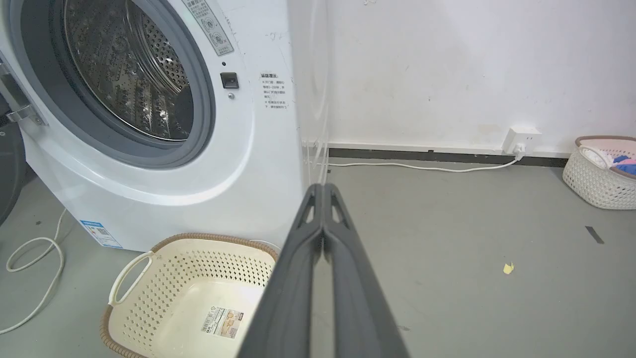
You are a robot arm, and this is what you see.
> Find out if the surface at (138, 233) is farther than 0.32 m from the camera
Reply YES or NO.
YES
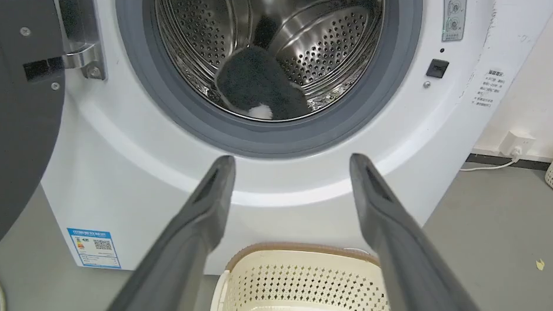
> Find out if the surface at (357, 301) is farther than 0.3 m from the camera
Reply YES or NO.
YES
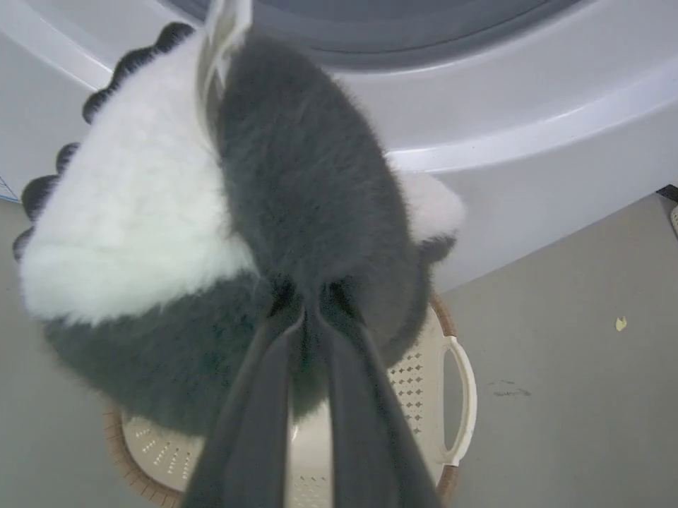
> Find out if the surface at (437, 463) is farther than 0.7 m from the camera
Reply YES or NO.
NO
